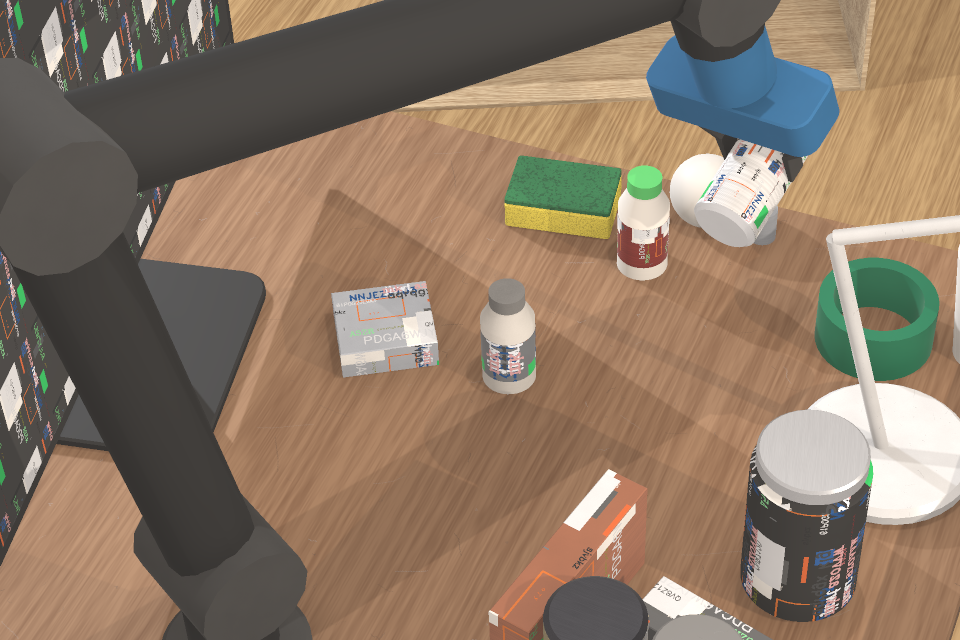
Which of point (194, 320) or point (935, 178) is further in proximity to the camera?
point (935, 178)

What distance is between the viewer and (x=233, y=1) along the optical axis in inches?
135.06

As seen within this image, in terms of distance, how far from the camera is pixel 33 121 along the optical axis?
1.139 m

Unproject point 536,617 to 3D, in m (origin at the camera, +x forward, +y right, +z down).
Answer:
(1.506, 0.040, 0.212)

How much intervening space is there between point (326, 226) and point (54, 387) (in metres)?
0.399

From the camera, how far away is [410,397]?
178.5 centimetres

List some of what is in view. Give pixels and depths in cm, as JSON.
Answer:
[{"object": "box", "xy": [385, 329], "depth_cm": 180.2}]

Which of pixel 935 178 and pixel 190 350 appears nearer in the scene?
pixel 190 350

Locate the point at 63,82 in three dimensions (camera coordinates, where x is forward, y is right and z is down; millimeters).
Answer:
(1552, -305, -174)

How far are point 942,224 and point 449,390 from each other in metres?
0.463

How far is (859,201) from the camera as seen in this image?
10.002 feet

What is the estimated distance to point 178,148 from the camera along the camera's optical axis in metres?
1.200

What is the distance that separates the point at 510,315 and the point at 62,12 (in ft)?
1.442

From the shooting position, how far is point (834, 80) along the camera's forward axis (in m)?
3.231

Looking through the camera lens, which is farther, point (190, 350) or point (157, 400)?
point (190, 350)

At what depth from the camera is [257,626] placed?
1.490 metres

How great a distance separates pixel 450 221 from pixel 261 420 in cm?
28.6

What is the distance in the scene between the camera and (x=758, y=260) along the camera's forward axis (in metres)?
1.888
